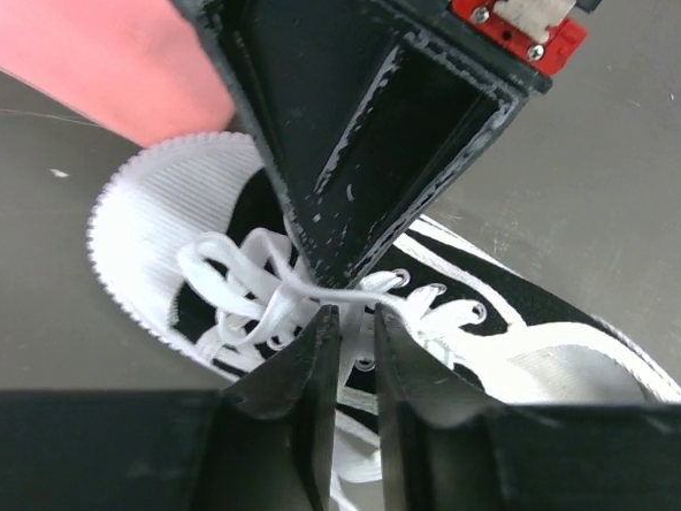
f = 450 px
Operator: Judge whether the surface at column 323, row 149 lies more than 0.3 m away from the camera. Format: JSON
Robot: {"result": false}
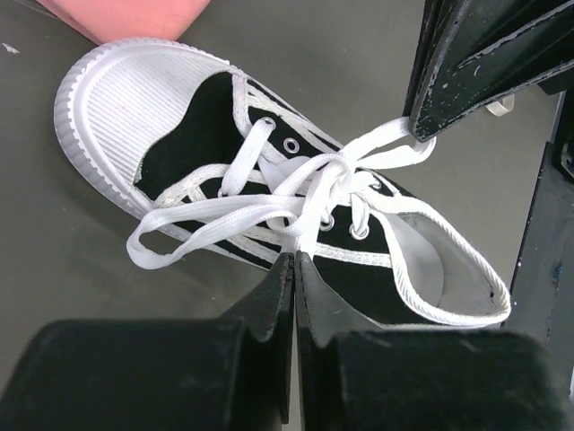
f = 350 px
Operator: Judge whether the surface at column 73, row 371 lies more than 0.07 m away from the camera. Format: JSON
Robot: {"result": false}
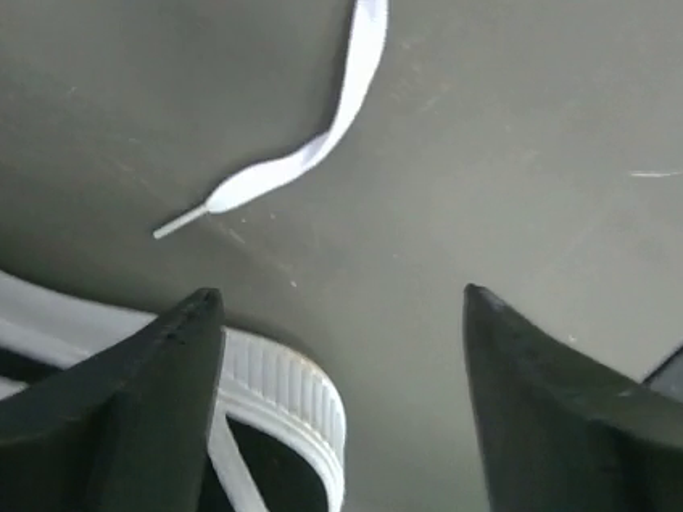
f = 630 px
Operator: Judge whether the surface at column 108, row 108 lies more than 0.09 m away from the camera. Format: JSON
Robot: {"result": true}
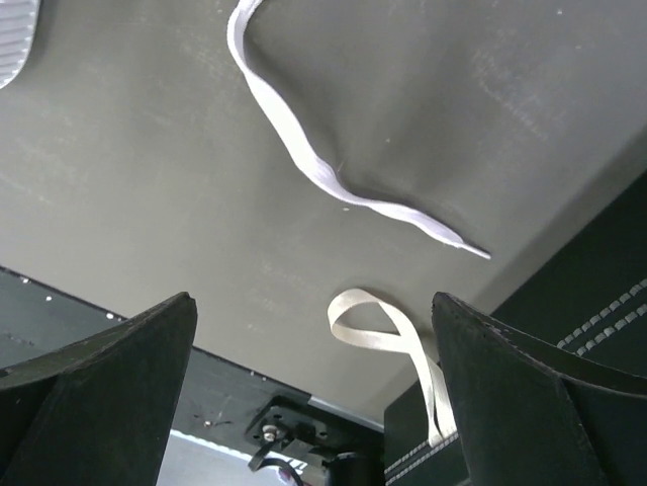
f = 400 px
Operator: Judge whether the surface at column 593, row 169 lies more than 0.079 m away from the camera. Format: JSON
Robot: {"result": true}
